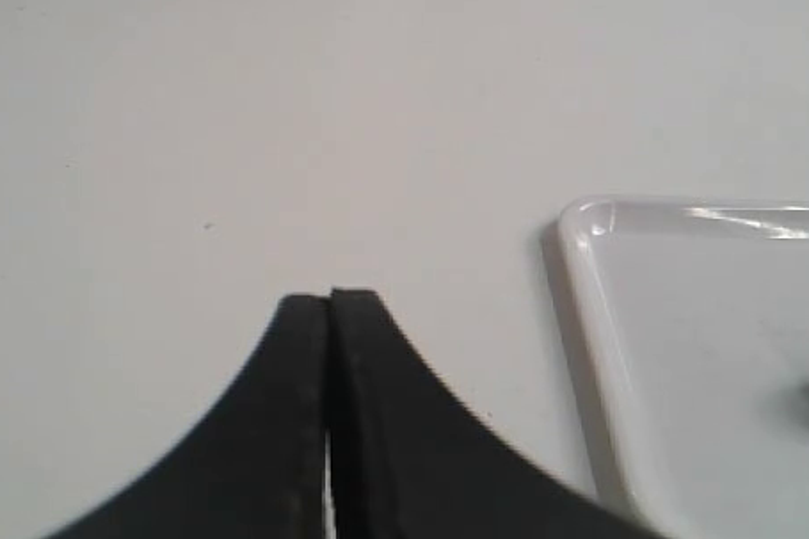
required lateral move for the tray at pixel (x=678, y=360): right
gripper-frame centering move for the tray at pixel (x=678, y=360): right by 14 centimetres / down by 13 centimetres
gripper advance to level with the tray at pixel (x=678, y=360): 20 centimetres
